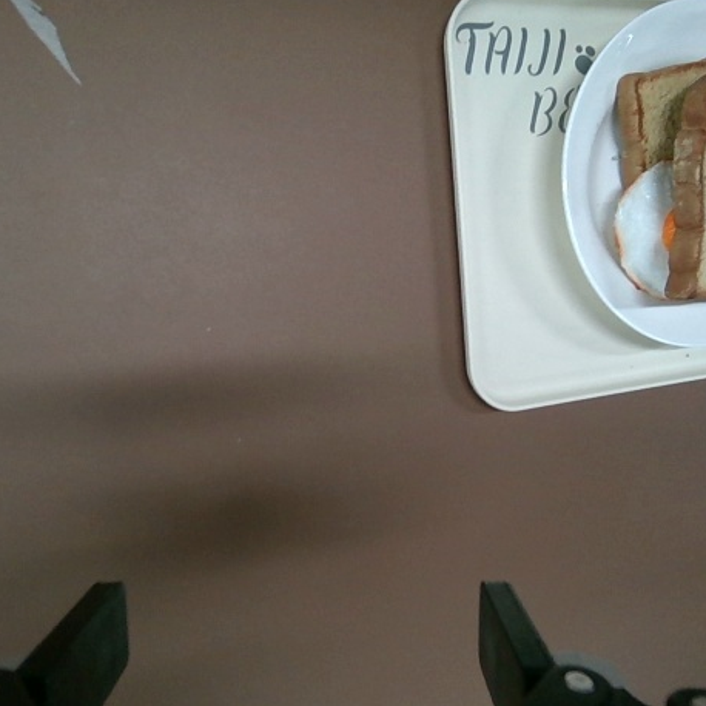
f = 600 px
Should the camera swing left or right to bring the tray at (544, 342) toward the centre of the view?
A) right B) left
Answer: A) right
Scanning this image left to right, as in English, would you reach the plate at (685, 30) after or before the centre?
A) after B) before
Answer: A) after
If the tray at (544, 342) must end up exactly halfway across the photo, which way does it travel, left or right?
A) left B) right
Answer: A) left
